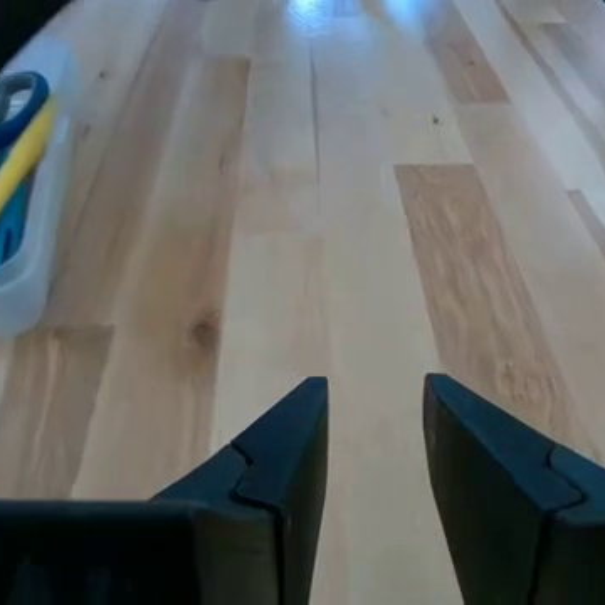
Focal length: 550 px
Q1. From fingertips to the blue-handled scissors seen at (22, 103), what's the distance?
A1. 11.6in

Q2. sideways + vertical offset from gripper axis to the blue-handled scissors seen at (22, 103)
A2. 7.2in to the left, 2.4in up

